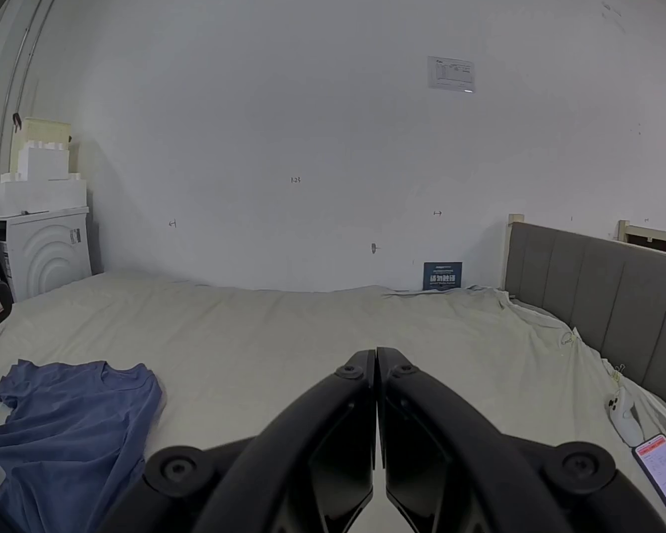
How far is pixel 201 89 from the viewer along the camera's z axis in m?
1.10

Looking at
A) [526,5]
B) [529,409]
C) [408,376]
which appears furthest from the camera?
[526,5]

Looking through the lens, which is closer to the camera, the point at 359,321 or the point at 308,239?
the point at 359,321

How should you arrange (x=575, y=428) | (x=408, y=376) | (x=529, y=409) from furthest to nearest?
1. (x=529, y=409)
2. (x=575, y=428)
3. (x=408, y=376)

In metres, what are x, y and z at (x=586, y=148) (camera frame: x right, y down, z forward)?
(1.283, -0.573, 0.952)

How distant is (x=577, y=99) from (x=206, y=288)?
203.9cm

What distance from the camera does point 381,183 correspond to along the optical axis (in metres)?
1.13

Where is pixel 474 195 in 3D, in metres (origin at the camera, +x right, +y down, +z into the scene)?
(0.610, -0.303, 1.094)

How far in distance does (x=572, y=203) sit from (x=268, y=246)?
1.50m

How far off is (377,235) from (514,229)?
0.58 m

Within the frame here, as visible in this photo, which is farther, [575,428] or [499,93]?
[499,93]

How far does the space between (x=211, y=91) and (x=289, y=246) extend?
830 millimetres

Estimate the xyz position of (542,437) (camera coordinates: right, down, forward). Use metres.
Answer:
(0.337, 0.314, 0.341)

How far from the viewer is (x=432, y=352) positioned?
2.196 ft

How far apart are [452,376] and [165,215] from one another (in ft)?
4.57

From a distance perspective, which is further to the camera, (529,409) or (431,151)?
(431,151)

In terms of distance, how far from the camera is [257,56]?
1.04 metres

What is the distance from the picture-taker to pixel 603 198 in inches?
39.37

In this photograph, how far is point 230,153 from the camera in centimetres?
116.5

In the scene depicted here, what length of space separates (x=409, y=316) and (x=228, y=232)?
34.06 inches

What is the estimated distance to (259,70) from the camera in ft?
3.47

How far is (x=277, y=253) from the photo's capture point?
48.91 inches

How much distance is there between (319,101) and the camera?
1069 mm
